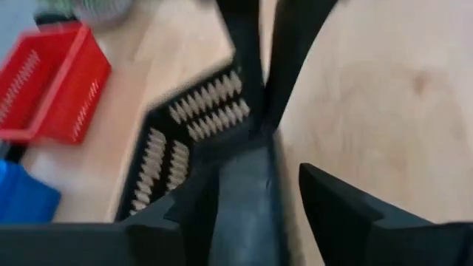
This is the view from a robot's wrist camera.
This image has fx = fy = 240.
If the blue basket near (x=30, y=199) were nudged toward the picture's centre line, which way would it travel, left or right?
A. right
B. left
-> A.
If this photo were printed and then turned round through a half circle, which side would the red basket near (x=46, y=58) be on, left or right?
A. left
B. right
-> B.
